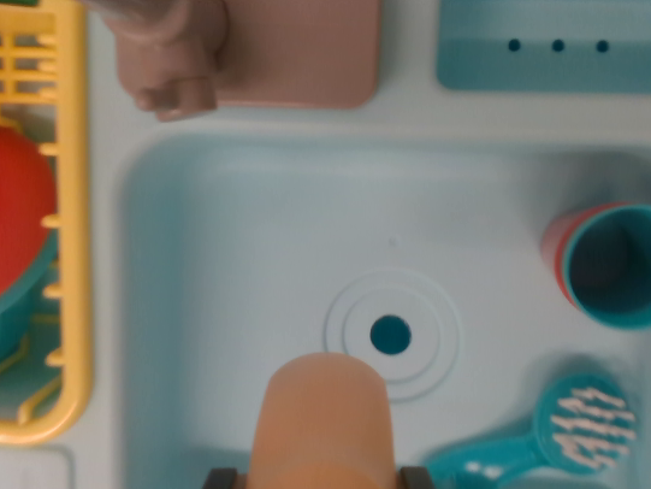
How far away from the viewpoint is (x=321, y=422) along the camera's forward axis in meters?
0.135

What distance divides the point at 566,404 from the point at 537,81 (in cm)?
12.7

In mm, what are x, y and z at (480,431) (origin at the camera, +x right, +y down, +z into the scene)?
(67, 81, 321)

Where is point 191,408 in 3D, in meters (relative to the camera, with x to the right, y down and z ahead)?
(-0.060, 0.074, 0.331)

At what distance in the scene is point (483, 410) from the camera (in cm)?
32.0

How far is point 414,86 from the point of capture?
24.4 centimetres

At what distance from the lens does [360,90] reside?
0.234 meters

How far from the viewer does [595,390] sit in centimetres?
29.6

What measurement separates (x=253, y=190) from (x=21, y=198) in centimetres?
9.2

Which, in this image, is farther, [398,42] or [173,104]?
[398,42]

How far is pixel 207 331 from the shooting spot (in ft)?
1.075

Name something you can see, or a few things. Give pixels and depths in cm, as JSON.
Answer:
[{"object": "drain", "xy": [390, 335], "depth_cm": 32.1}, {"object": "orange bottle", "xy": [326, 429], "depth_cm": 13.2}, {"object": "sink", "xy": [220, 248], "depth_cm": 32.2}, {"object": "teal brush", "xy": [557, 431], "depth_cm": 29.6}, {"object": "yellow dish rack", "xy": [64, 248], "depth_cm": 25.7}, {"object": "pinkish faucet", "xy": [172, 31], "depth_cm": 19.1}]

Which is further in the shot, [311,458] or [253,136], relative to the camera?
[253,136]

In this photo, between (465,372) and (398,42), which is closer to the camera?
(398,42)

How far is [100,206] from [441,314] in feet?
0.486

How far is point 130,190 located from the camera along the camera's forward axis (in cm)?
26.6

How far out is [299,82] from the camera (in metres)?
0.233

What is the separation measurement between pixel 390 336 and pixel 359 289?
0.98 inches
